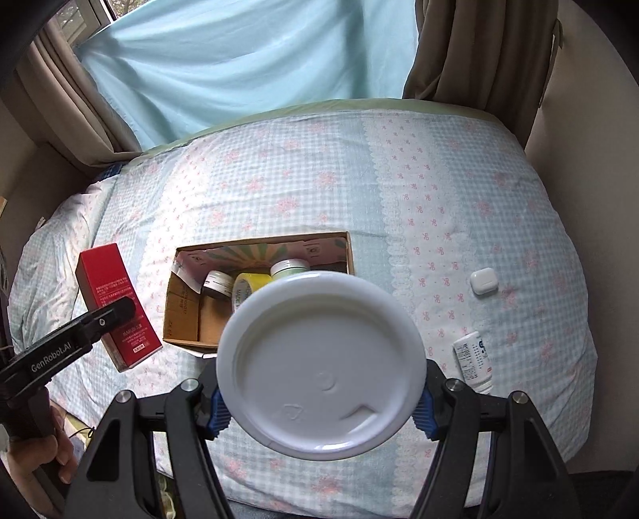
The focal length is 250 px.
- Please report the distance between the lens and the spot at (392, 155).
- 51.5 centimeters
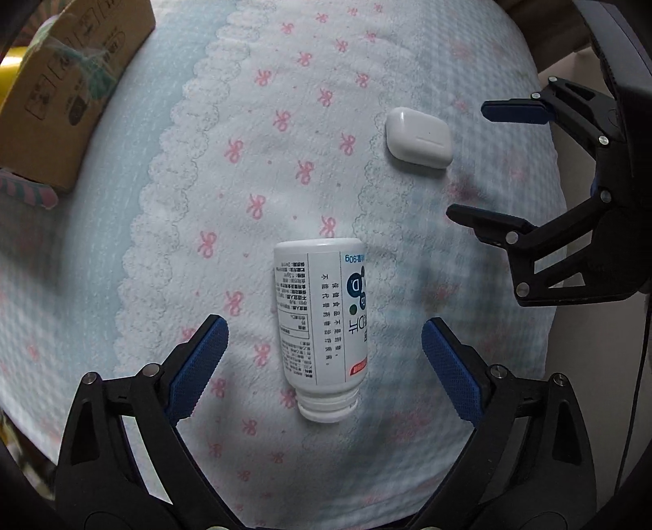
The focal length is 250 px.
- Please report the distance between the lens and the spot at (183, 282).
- 13.3 centimeters
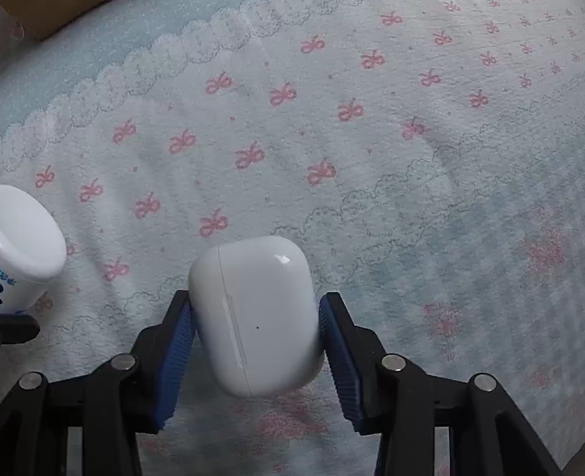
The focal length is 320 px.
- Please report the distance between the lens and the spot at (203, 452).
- 14.8 centimeters
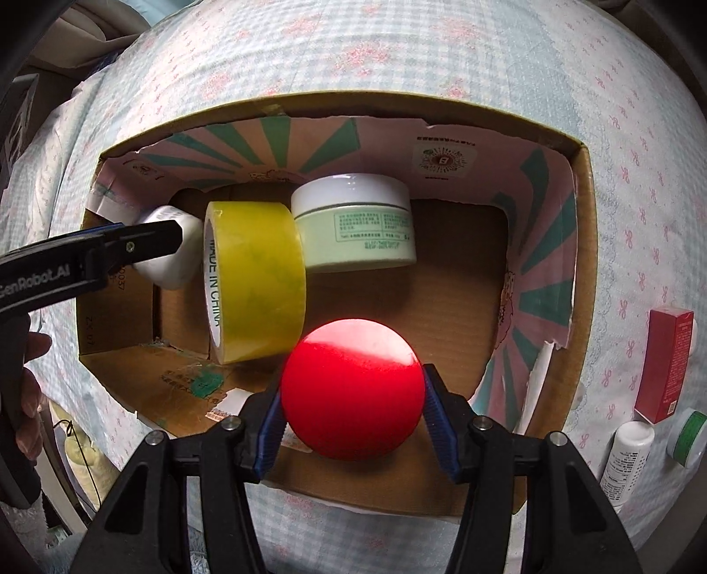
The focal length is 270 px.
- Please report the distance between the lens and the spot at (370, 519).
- 19.0 centimeters
